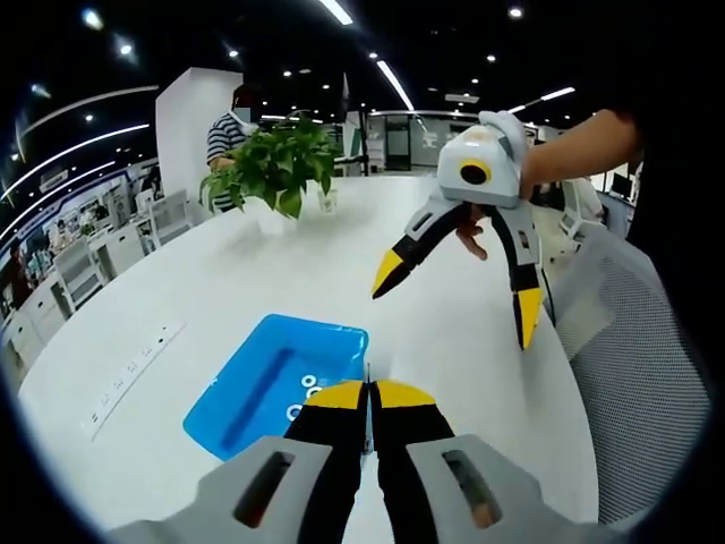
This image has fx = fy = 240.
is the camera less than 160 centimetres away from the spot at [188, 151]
No
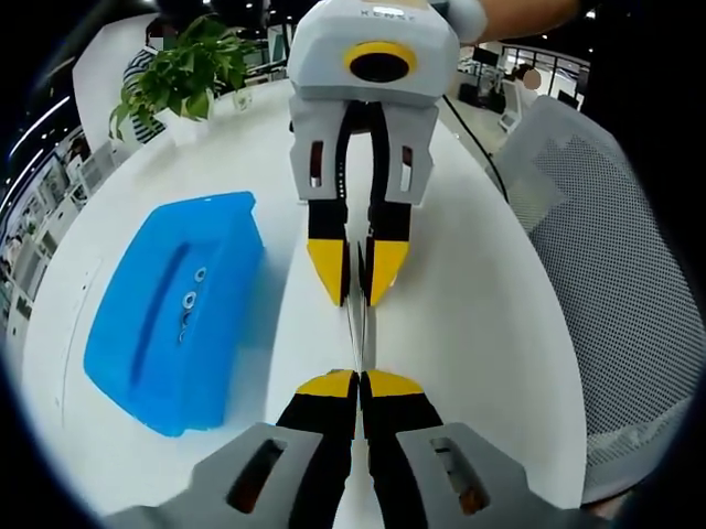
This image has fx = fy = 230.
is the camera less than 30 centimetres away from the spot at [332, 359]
Yes
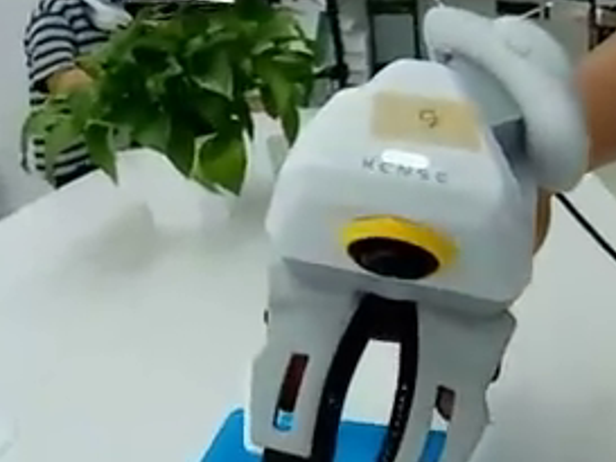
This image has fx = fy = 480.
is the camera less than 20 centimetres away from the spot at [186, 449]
No
